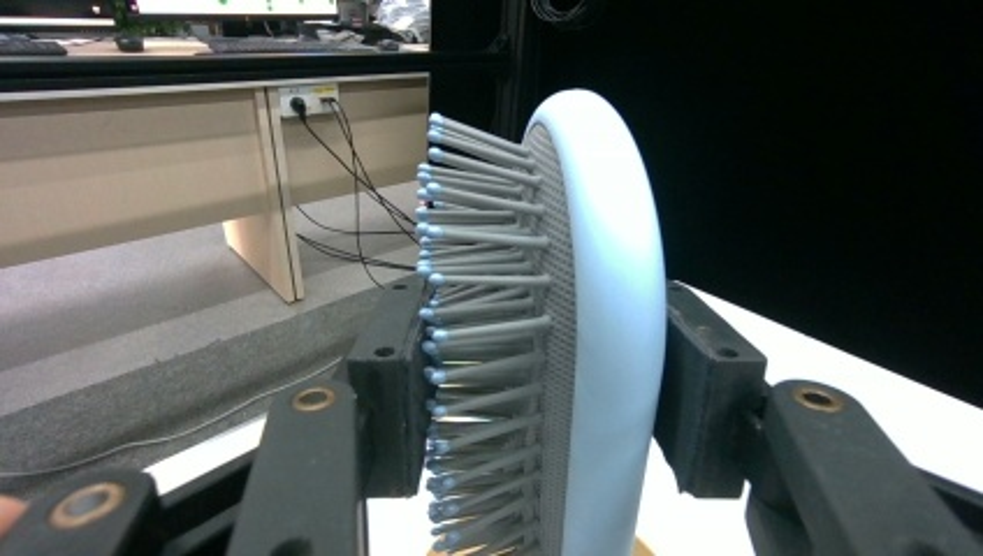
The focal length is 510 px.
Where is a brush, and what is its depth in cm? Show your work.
Position in the image: (541, 262)
Edges: (425, 323), (664, 323)
Size in pixels = 664 - 425 = 239 px
Actual size ≈ 4.1 cm
Depth = focal length * actual size / size in pixels = 510 * 4.1 / 239 = 8.7 cm
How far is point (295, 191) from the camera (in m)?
1.508
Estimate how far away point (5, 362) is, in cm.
132.6
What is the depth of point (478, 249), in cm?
9.6
